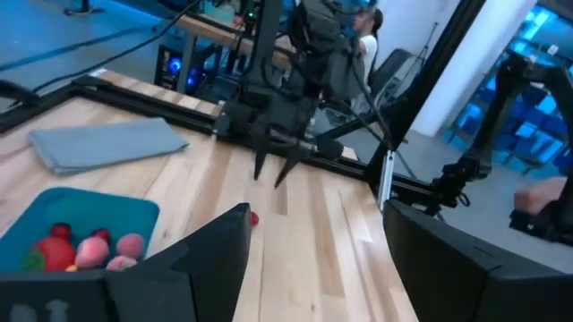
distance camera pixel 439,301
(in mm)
73

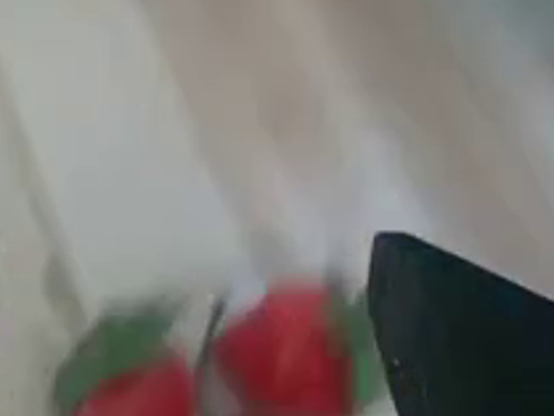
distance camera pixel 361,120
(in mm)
239

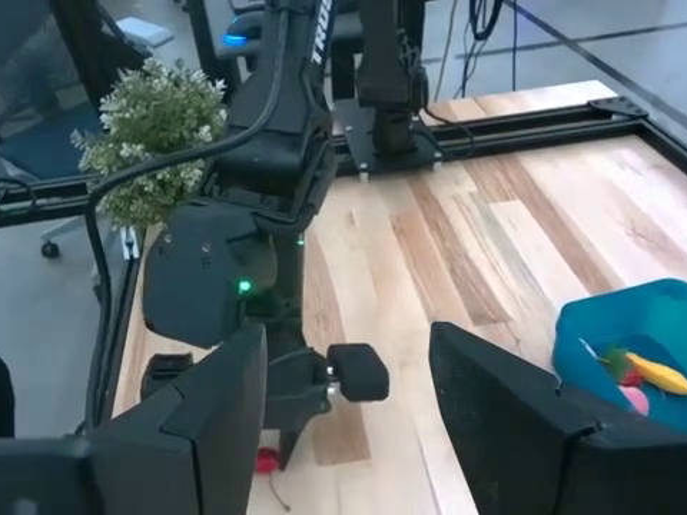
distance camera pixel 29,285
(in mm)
1758

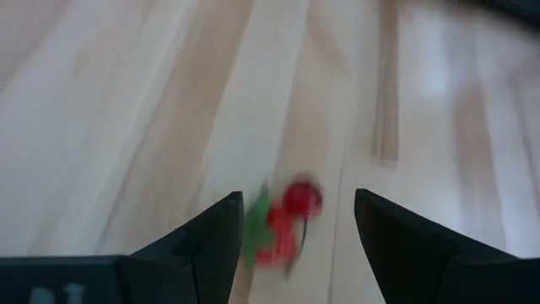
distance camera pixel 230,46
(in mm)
192

